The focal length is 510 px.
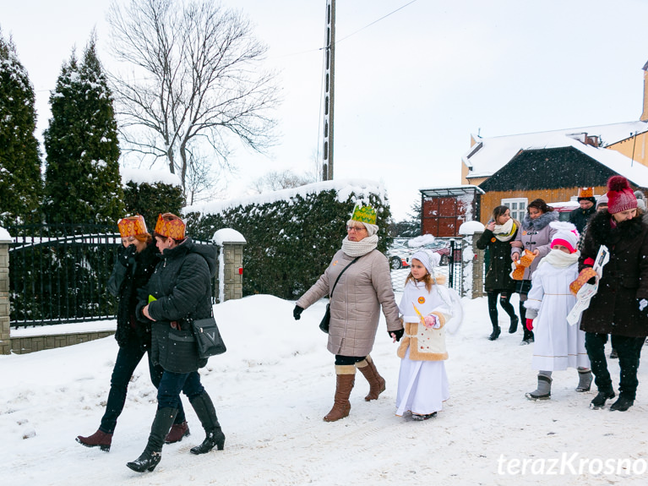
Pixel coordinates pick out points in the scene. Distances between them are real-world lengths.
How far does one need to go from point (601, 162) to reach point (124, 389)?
30.7 metres

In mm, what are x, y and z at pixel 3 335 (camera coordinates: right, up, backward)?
(-4362, -1254, -6890)

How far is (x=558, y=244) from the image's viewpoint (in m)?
4.99

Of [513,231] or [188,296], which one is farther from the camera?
[513,231]

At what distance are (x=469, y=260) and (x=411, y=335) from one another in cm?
775

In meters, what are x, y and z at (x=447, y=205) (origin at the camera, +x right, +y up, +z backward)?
(7.77, 2.34, -31.88)

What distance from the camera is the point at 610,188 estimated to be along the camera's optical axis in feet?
14.9

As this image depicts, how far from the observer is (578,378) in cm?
559

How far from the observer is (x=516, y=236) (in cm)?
765

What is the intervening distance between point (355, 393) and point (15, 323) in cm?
509

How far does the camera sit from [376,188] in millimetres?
10766

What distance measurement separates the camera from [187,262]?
147 inches

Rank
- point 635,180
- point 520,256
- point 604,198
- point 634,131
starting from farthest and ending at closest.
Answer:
point 634,131 → point 635,180 → point 520,256 → point 604,198

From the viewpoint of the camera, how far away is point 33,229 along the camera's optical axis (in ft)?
23.5

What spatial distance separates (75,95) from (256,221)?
4763 millimetres

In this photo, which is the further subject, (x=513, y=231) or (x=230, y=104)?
(x=230, y=104)

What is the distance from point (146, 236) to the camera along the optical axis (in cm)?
410

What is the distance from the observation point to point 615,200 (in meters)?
4.47

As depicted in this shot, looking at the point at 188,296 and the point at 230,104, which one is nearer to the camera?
the point at 188,296

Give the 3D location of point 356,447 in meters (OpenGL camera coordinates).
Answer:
(0.25, -1.58, -3.90)

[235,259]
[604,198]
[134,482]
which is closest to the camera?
[134,482]

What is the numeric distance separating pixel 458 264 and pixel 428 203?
2059cm

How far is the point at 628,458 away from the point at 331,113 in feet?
35.6
